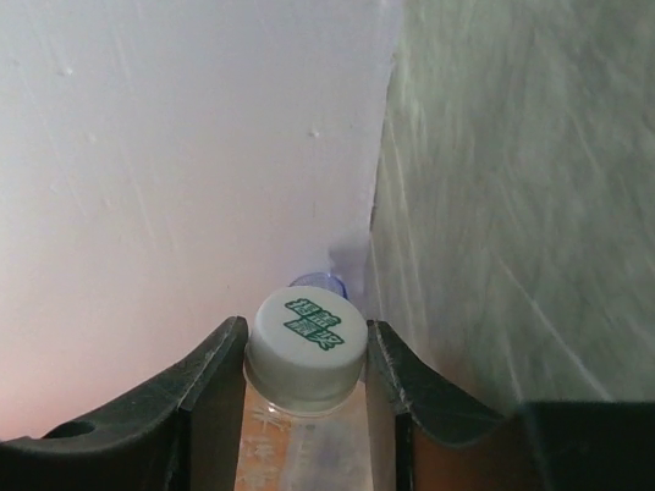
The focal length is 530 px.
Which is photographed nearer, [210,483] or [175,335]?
[210,483]

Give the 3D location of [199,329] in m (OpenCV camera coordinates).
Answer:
(-0.069, 0.045, 0.285)

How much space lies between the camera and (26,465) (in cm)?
4.2

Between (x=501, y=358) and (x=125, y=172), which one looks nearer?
(x=501, y=358)

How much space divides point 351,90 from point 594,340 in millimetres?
135

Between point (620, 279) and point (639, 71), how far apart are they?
23 millimetres

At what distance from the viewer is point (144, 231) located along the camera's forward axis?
0.735 feet

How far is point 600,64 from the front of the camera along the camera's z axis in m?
0.063

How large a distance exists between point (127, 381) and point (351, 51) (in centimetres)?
24.5

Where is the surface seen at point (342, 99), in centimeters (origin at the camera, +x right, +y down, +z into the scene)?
(0.5, -5.0, 18.5)

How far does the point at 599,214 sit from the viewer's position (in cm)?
6.5

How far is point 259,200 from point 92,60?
8.0cm

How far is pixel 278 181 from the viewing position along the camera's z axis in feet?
0.690

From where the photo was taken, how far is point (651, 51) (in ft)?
0.179

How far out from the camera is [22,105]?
17.3 centimetres

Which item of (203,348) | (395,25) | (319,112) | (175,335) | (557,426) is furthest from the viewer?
(175,335)

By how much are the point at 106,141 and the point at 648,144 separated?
174mm

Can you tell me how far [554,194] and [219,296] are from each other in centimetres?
21.1

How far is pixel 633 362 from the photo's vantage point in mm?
60

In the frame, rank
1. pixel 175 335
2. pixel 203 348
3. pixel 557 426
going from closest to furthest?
pixel 557 426 → pixel 203 348 → pixel 175 335

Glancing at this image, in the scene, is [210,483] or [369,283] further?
[369,283]

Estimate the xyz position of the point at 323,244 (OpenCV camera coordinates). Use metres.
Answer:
(-0.002, 0.000, 0.242)

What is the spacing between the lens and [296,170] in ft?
0.682
